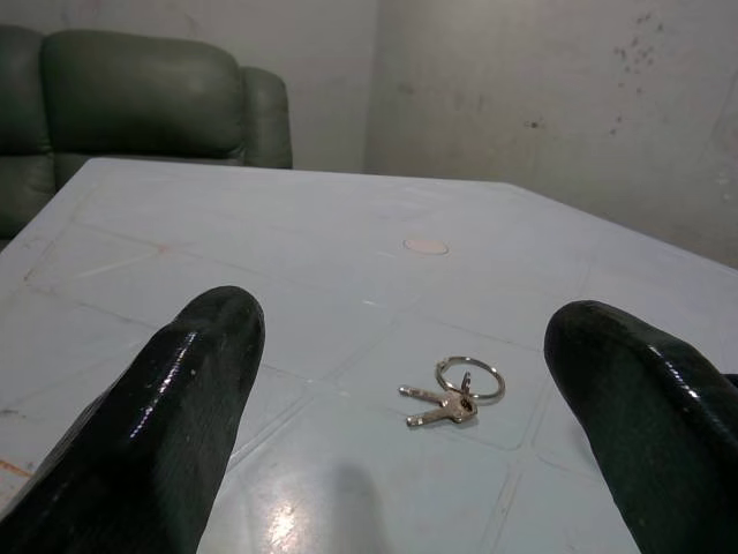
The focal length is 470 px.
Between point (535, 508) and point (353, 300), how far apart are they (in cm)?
21.2

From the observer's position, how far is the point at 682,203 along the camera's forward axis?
83.1cm

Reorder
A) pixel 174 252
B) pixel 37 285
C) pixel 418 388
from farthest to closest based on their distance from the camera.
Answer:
pixel 174 252 > pixel 37 285 > pixel 418 388

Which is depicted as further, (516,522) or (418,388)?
(418,388)

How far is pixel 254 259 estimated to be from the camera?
43.6 centimetres

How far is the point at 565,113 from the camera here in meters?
0.981

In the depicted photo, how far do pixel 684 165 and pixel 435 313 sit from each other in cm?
71.1

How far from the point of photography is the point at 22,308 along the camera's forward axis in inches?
12.14

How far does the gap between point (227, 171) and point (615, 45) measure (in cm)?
76.3

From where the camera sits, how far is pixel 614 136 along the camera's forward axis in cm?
89.9

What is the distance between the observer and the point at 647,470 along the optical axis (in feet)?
0.231

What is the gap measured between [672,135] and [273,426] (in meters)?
0.897

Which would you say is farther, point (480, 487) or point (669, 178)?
point (669, 178)

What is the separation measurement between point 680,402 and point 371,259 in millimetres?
413

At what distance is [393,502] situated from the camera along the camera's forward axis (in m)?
0.201

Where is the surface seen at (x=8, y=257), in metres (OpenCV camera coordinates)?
(-0.299, -0.011, 0.377)

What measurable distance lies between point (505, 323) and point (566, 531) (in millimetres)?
190

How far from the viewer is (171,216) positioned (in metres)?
0.522

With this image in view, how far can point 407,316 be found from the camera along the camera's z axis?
1.197ft

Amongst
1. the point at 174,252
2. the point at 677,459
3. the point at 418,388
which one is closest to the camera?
the point at 677,459

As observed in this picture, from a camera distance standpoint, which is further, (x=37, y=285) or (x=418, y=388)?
(x=37, y=285)

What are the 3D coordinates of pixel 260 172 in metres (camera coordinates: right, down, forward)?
(-0.196, -0.170, 0.799)

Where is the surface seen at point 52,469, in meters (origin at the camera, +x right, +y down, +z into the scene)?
(-0.039, 0.024, 0.056)
